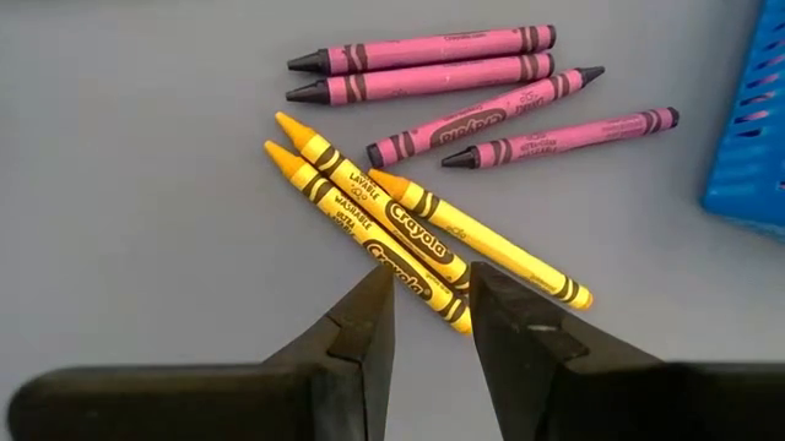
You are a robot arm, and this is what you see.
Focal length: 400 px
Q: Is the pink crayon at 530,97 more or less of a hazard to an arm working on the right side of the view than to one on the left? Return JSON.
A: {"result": "more"}
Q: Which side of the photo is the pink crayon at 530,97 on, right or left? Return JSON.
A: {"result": "right"}
